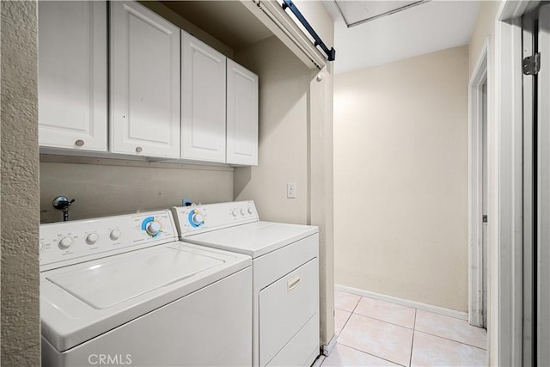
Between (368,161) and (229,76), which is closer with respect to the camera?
(229,76)

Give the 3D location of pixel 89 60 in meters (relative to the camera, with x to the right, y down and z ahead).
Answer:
(-0.78, -0.52, 1.08)

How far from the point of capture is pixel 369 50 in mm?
2432

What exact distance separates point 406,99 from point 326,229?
1.68m

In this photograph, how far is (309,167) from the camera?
189 cm

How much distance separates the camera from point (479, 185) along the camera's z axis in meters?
2.20

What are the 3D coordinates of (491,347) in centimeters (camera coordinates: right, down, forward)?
(131, 99, 155)

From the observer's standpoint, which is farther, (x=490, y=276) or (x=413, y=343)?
(x=413, y=343)

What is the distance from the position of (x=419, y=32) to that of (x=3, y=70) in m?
2.65

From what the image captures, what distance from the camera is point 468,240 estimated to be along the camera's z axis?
7.51ft

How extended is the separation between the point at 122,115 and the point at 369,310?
8.44ft

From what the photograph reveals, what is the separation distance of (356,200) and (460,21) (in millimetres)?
1757

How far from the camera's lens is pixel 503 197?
1322 mm

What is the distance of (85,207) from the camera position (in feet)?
4.27

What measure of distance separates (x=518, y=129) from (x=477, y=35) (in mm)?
1139

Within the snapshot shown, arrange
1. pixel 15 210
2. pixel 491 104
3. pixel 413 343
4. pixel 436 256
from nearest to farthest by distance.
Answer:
1. pixel 15 210
2. pixel 491 104
3. pixel 413 343
4. pixel 436 256

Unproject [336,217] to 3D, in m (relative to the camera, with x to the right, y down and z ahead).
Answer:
(0.70, 0.39, 2.92)

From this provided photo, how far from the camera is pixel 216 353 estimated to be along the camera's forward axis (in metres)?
0.94

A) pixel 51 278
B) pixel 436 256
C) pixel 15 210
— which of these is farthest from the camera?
pixel 436 256

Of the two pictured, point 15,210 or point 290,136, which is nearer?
point 15,210

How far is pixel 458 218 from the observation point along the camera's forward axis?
236cm

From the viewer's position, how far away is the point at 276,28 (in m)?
1.40

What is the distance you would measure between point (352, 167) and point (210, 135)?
1754mm
